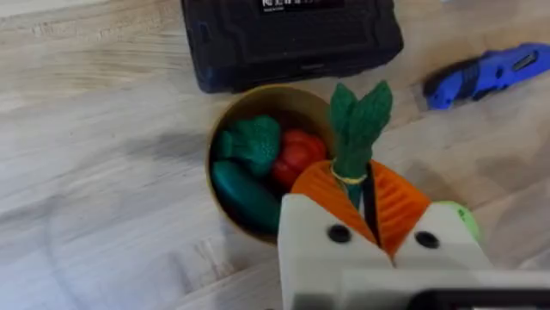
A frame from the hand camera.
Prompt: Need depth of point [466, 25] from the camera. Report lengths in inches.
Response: 17.5 inches

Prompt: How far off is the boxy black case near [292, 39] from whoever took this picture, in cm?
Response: 31.4 centimetres

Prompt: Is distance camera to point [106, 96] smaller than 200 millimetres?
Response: nope

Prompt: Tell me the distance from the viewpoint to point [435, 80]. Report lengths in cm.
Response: 42.2 centimetres

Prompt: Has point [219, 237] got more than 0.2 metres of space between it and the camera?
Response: yep

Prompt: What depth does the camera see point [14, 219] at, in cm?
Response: 29.8 centimetres

